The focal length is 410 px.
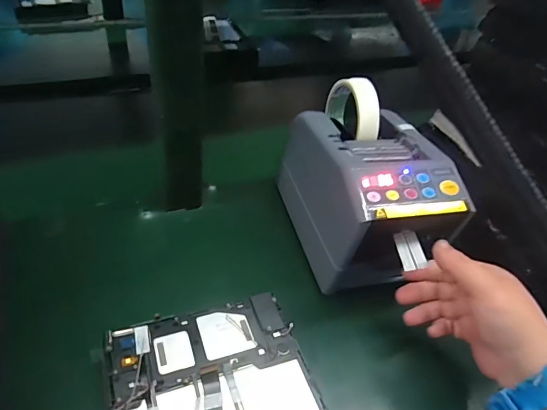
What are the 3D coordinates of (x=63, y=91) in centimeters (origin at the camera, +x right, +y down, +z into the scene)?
(-40.9, -21.9, 77.3)

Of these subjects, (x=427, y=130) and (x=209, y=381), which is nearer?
(x=209, y=381)

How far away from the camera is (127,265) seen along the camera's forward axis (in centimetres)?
40.3

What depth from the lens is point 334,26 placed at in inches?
50.11

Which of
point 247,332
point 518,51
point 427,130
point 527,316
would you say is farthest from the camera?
point 427,130

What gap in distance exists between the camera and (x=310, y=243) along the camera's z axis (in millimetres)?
416

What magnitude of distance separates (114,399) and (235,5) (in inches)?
48.08

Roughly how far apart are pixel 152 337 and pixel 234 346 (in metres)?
0.07

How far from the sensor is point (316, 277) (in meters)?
0.41

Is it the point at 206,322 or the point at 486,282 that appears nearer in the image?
the point at 486,282

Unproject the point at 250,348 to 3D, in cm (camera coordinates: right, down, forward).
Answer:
(-1.9, 11.6, 32.6)

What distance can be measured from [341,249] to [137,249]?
0.21m

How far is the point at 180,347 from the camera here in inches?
12.60

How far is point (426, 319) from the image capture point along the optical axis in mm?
352

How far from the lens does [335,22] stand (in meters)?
1.26

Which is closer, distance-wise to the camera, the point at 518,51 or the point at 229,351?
the point at 229,351

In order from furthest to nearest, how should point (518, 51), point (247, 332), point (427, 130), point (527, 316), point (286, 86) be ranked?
point (286, 86) → point (427, 130) → point (518, 51) → point (247, 332) → point (527, 316)

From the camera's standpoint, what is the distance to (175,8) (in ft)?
1.08

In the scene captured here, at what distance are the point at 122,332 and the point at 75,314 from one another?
0.05m

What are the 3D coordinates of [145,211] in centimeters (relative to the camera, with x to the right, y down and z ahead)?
(-14.6, 0.7, 45.5)

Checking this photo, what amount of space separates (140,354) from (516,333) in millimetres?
270

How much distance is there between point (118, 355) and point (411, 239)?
256mm

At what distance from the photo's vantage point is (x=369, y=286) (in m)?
0.40
